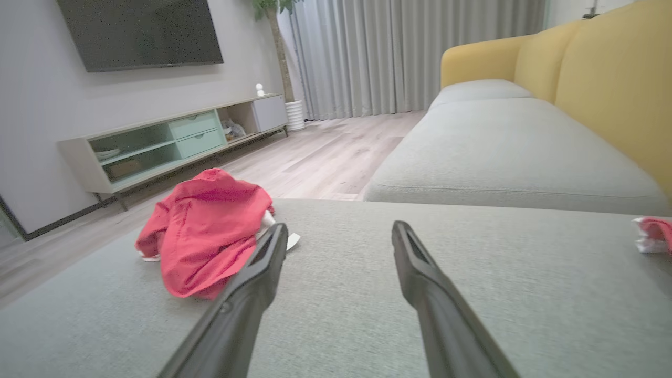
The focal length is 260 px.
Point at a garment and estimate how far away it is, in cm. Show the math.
Pixel: (205, 230)
Edges: (163, 282), (242, 180)
Size in the image = √((242 - 163)² + (282 - 180)²) = 129 px
True size ≈ 15.6 cm
Depth = focal length × true size / size in the image = 260 × 15.6 / 129 = 31.4 cm
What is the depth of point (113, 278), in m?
0.343
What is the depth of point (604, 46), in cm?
75.8
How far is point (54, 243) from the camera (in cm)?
140.4
